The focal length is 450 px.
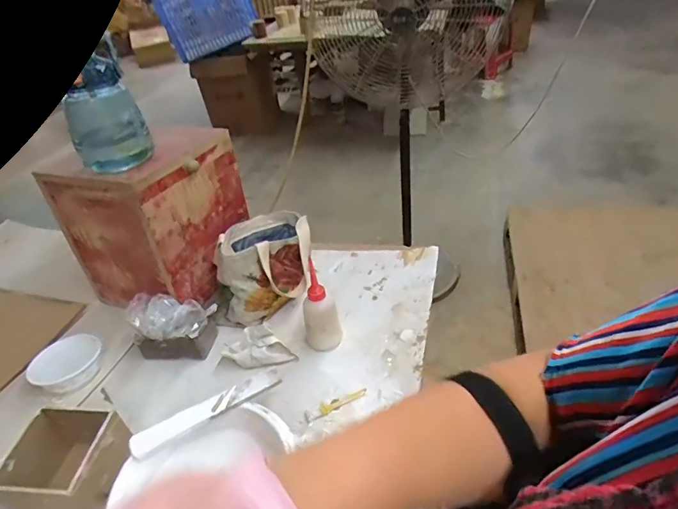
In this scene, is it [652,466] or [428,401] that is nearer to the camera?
[652,466]

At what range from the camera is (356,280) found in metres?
0.925

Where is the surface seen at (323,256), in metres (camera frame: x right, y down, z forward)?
(-0.035, 0.004, 1.002)

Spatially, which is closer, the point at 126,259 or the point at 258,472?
the point at 258,472

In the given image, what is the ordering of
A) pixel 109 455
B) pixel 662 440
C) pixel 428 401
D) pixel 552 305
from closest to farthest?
pixel 662 440 < pixel 428 401 < pixel 109 455 < pixel 552 305

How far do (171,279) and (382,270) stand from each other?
0.416 meters

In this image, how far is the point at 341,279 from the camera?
36.64 inches

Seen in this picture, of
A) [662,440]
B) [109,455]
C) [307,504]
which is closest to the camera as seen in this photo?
[662,440]

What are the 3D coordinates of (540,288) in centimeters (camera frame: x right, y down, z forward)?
(68.2, 11.4, 150.9)

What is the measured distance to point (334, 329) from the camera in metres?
0.743

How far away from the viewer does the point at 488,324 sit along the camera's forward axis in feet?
6.013

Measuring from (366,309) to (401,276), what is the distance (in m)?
0.109

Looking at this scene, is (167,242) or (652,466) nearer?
(652,466)

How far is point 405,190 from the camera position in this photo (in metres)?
1.606

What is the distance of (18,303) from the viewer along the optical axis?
3.112ft

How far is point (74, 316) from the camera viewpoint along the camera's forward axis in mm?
904

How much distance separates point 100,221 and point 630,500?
832 mm

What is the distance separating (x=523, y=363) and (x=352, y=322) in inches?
21.27

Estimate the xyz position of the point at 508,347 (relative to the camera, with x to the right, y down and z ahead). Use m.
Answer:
(0.696, 0.383, 1.835)

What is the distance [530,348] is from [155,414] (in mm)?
1378

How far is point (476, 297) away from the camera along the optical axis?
1843mm

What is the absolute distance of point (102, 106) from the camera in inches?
27.88

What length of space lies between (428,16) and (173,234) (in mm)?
877
